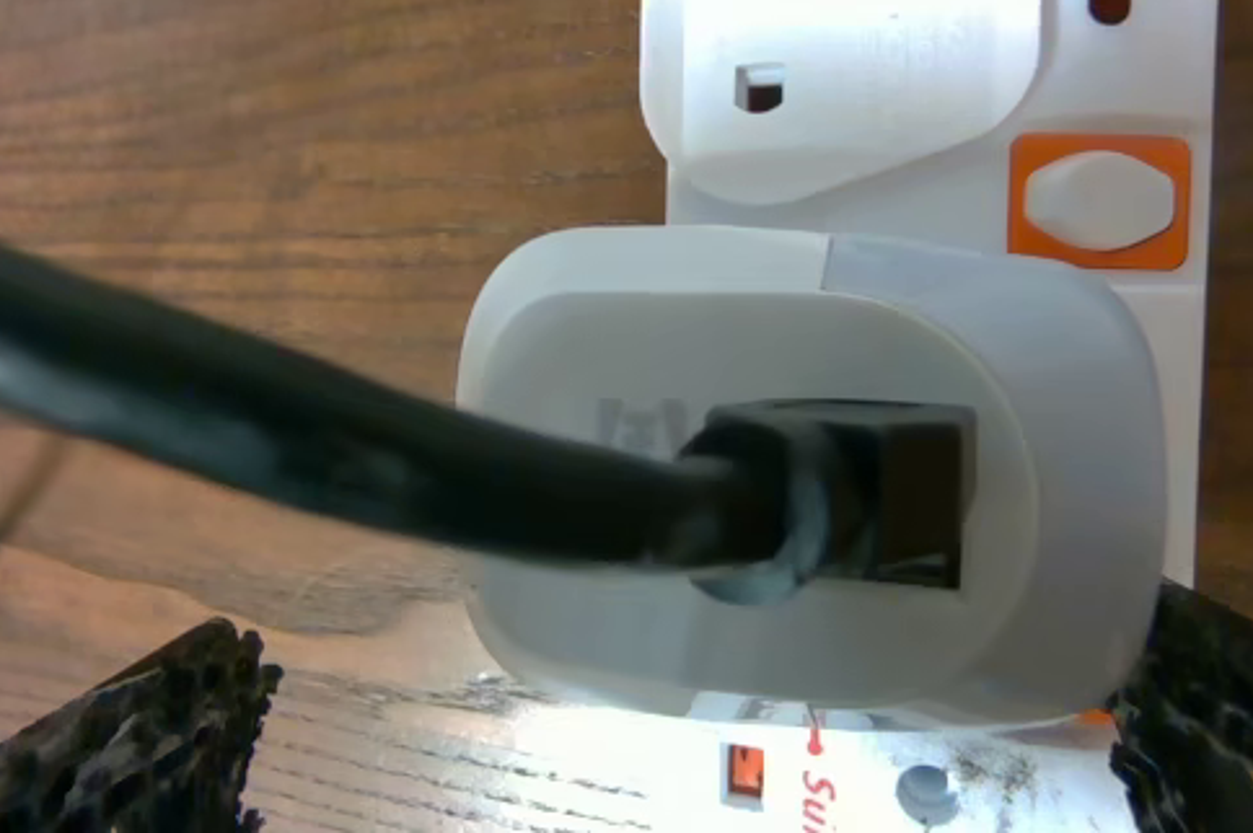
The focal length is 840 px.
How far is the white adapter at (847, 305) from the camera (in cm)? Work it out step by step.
Physical size ≈ 8.3 cm
Edges: (484, 290), (1203, 321)
Apparent size = √((1203 - 484)² + (321 - 290)²) = 720 px
Distance from the camera = focal length × physical size / apparent size = 840 × 8.3 / 720 = 9.7 cm
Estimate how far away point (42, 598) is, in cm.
18.4
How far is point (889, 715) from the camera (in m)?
0.073
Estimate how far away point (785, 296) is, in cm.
7.3
